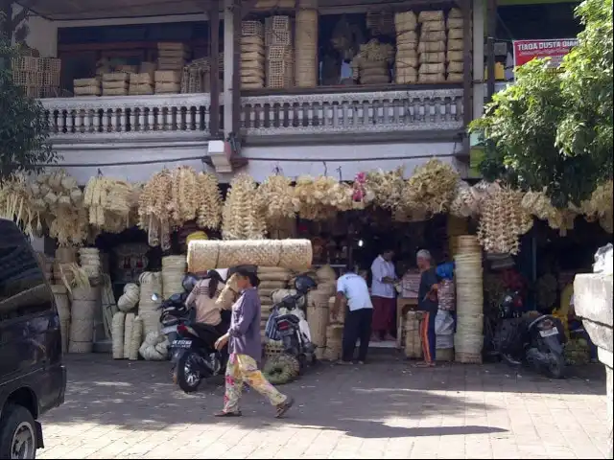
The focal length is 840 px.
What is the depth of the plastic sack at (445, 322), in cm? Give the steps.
Edge pixels: (444, 310), (444, 335)
Physical span ≈ 37.3 cm
Span in pixels = 335 − 310 = 25 px
Depth = focal length × physical span / span in pixels = 840 × 37.3 / 25 = 1253.3 cm
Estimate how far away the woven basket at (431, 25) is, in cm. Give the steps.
Edge pixels: (420, 27), (445, 25)
Physical span ≈ 38.4 cm
Span in pixels = √((445 − 420)² + (27 − 25)²) = 25 px
Depth = focal length × physical span / span in pixels = 840 × 38.4 / 25 = 1290.2 cm
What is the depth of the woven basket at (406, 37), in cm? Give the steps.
Edge pixels: (395, 38), (417, 36)
Physical span ≈ 35.4 cm
Span in pixels = √((417 − 395)² + (38 − 36)²) = 22 px
Depth = focal length × physical span / span in pixels = 840 × 35.4 / 22 = 1351.6 cm
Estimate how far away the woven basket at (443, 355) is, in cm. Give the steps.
Edge pixels: (435, 354), (454, 354)
Physical span ≈ 28.0 cm
Span in pixels = 454 − 435 = 19 px
Depth = focal length × physical span / span in pixels = 840 × 28.0 / 19 = 1237.9 cm
